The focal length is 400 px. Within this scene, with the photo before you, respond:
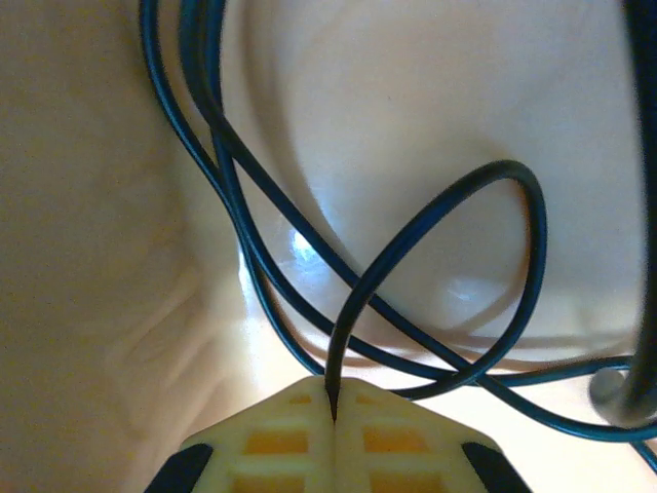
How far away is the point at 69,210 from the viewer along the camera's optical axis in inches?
2.46

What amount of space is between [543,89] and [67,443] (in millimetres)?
101

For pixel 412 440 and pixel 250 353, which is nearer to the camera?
pixel 412 440

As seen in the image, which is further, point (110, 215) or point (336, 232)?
point (336, 232)

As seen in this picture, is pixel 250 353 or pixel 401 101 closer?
pixel 401 101

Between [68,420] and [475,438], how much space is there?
2.59 inches

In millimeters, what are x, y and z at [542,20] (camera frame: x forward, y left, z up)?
(67, -36, 39)

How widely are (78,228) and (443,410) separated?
0.10 metres

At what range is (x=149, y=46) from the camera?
7.2 cm

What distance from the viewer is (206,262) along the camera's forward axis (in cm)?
9.8

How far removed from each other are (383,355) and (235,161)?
6.0 centimetres

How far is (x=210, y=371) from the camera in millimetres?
104

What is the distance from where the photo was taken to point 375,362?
10.8 cm

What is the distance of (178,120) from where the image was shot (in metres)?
0.08

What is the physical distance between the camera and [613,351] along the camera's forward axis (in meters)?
0.09

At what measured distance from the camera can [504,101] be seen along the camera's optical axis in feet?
0.24

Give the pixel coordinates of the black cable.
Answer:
(443, 231)

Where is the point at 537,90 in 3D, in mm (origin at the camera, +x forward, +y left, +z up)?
(72, -38, 29)
